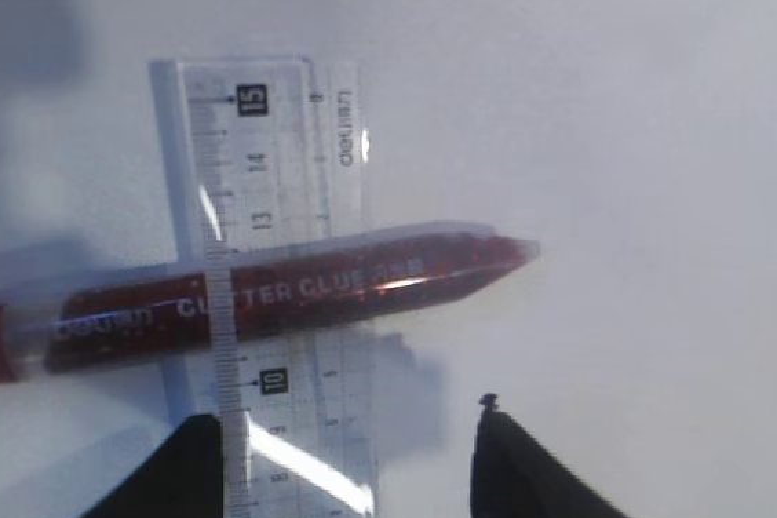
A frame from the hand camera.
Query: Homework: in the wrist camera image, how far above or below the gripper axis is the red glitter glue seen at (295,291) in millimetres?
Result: 28 mm up
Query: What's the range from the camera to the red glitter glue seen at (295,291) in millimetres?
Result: 121 mm
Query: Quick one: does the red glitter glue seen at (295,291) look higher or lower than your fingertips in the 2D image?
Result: higher
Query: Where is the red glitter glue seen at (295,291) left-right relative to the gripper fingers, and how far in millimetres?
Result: 10 mm to the left
